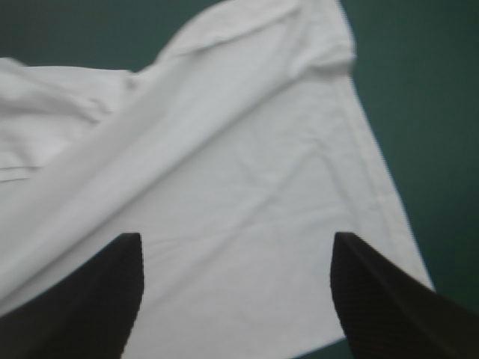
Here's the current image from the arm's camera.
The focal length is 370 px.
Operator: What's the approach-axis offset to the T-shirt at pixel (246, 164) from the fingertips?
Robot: about 270 mm
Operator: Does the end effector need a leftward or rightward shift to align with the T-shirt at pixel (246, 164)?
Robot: right
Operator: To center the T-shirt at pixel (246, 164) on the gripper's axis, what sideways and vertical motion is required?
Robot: 12 mm right; 73 mm down
